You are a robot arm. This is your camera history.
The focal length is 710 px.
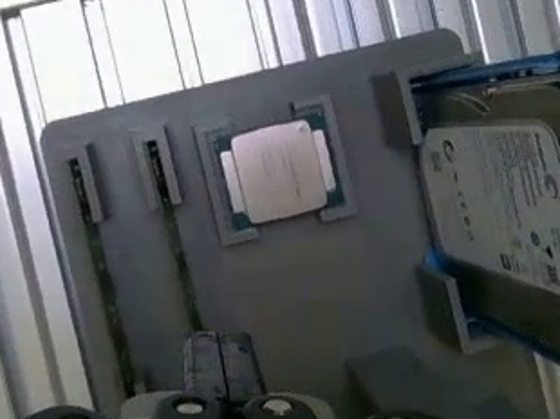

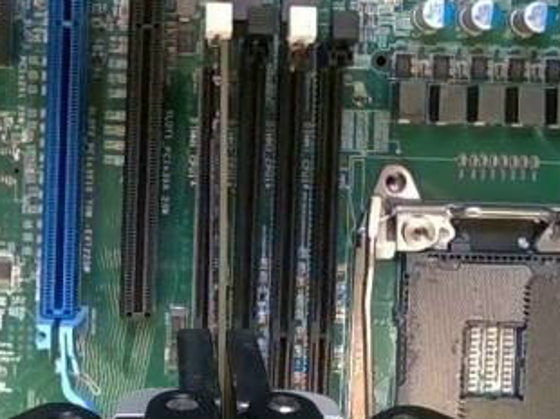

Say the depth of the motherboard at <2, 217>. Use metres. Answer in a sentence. The motherboard at <2, 217> sits about 0.183 m away.
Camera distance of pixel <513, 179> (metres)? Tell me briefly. 0.203 m or so.
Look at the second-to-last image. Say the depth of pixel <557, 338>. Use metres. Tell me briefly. Somewhere near 0.270 m.
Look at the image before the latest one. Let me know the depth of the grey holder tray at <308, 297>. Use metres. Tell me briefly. About 0.352 m from the camera.
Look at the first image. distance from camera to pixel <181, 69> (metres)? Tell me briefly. Looks like 0.341 m.
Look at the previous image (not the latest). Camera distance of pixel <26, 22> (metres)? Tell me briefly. 0.324 m.
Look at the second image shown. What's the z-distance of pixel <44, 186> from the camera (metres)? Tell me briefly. Close to 0.176 m.
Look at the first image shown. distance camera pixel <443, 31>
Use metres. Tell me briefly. Depth: 0.351 m.
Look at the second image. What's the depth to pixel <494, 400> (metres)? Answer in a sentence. The camera is 0.208 m from pixel <494, 400>.
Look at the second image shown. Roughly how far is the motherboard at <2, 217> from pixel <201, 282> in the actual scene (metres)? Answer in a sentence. They're about 0.056 m apart.
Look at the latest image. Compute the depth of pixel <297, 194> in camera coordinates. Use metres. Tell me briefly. Looks like 0.192 m.
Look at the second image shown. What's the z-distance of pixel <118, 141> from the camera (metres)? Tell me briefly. 0.185 m, roughly.
